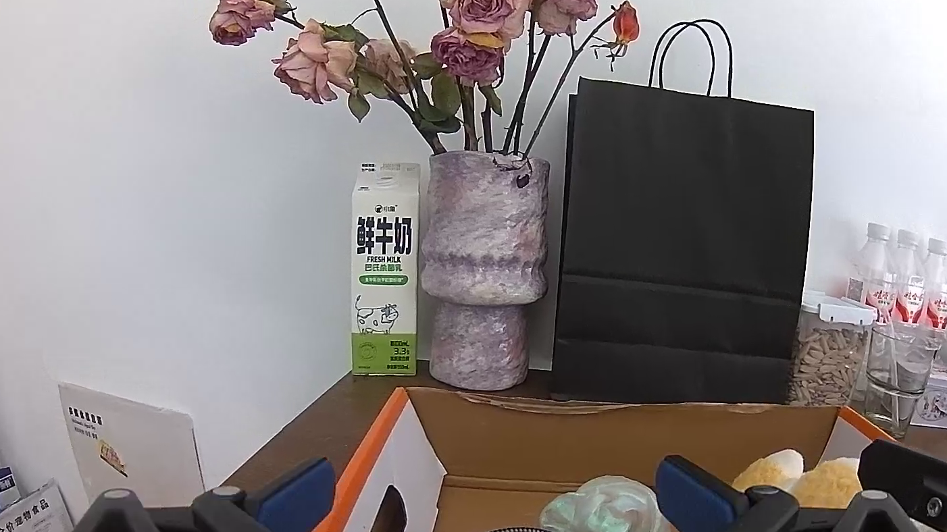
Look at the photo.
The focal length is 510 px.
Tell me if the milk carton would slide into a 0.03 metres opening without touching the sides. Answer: No
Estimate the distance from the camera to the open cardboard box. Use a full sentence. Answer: From the lens, the open cardboard box is about 0.327 metres away.
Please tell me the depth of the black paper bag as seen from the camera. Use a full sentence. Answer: In this image, the depth of the black paper bag is roughly 0.464 metres.
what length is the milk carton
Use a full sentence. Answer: The object referred to as the milk carton is roughly 0.233 metres long.
